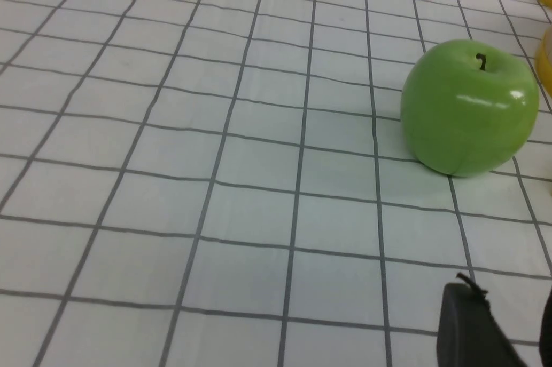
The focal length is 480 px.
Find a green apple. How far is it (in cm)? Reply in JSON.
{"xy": [469, 89], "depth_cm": 26.2}
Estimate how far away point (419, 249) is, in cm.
26.6
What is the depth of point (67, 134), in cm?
27.9
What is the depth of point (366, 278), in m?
0.25
